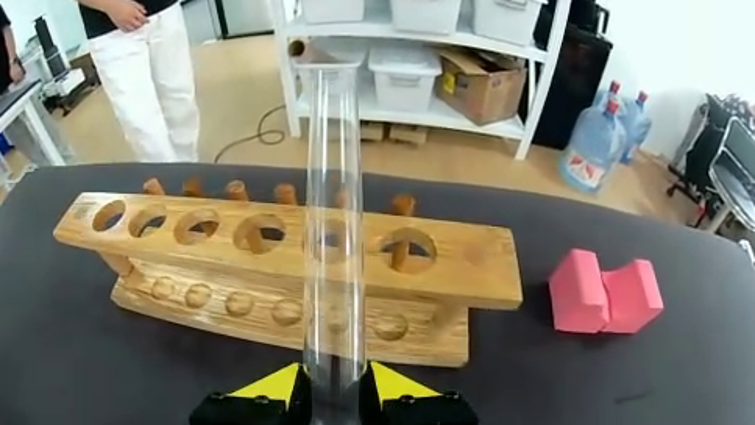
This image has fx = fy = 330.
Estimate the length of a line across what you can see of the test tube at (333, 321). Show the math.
Physical size ≈ 1.7 cm
Opposite edges: (306, 321), (362, 321)
Size in the image = 362 − 306 = 56 px
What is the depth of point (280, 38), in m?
1.148
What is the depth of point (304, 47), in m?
1.157
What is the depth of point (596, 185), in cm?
123.6
